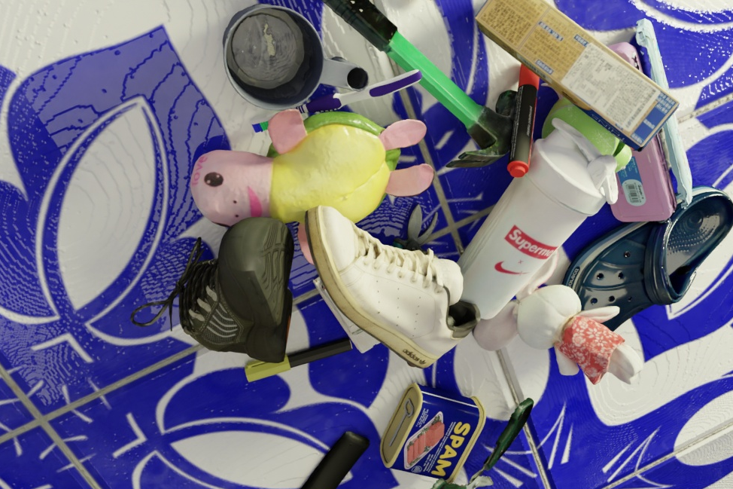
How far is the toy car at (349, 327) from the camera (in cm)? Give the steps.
Edges: (312, 281), (374, 346)
Real span across the view ≈ 10.1 cm
Apparent span = √((374 − 312)² + (346 − 281)²) = 90 px
Focal length ≈ 690 px
Depth = focal length × real span ÷ apparent span = 690 × 10.1 ÷ 90 = 77.4 cm
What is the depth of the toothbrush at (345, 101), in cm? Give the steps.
Edges: (253, 126), (421, 75)
Real span across the view ≈ 16.5 cm
Apparent span = √((421 − 253)² + (126 − 75)²) = 176 px
Depth = focal length × real span ÷ apparent span = 690 × 16.5 ÷ 176 = 64.7 cm
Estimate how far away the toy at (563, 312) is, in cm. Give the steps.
Edges: (524, 289), (630, 382)
Real span across the view ≈ 16.3 cm
Apparent span = √((630 − 524)² + (382 − 289)²) = 141 px
Depth = focal length × real span ÷ apparent span = 690 × 16.3 ÷ 141 = 79.8 cm
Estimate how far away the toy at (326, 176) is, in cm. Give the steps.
Edges: (189, 180), (433, 171)
Real span across the view ≈ 24.2 cm
Apparent span = √((433 − 189)² + (180 − 171)²) = 244 px
Depth = focal length × real span ÷ apparent span = 690 × 24.2 ÷ 244 = 68.4 cm
